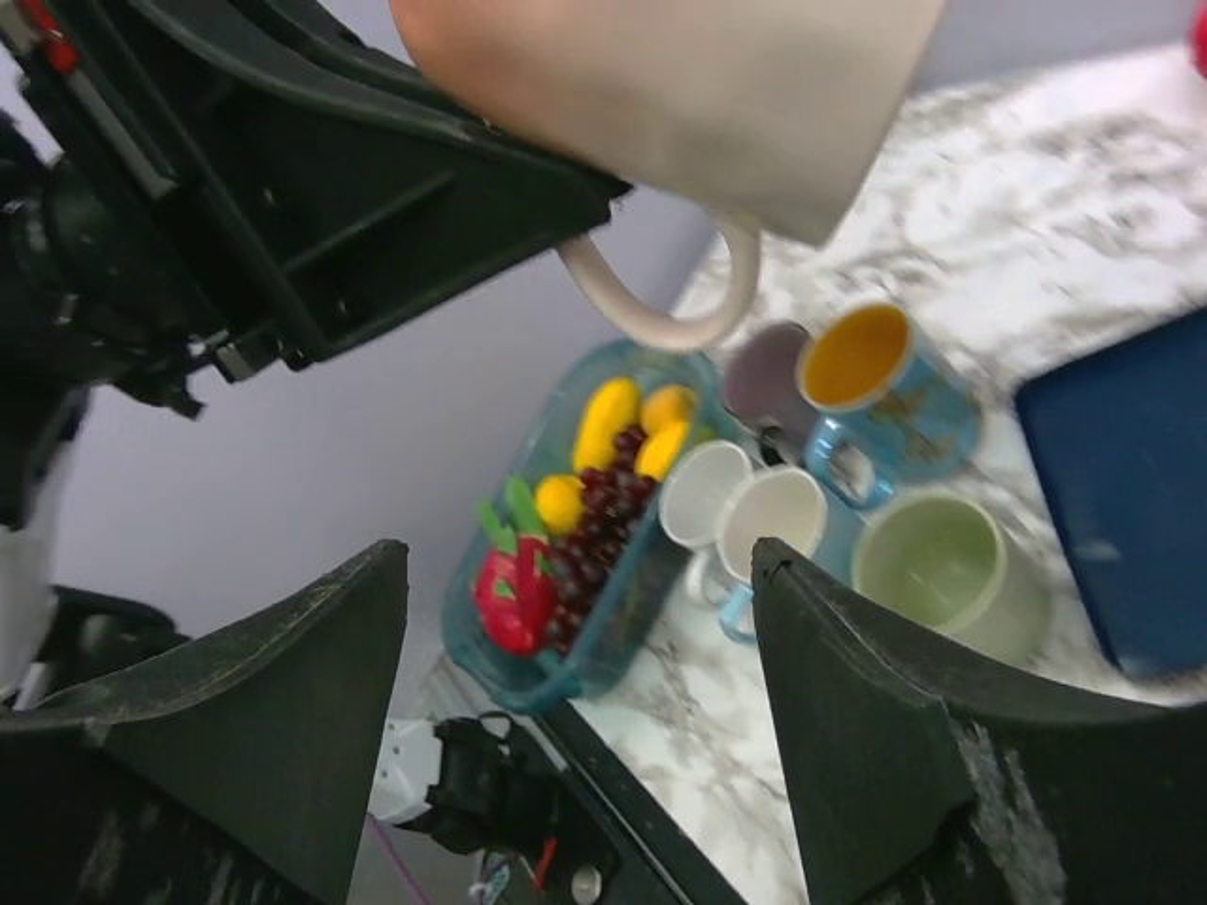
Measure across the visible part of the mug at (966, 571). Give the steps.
True size ≈ 11.4 cm
Opposite edges: (868, 525), (1050, 611)
Apparent size = √((1050 − 868)² + (611 − 525)²) = 201 px
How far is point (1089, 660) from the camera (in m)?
0.414
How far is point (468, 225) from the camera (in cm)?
16.9
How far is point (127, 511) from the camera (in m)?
0.683
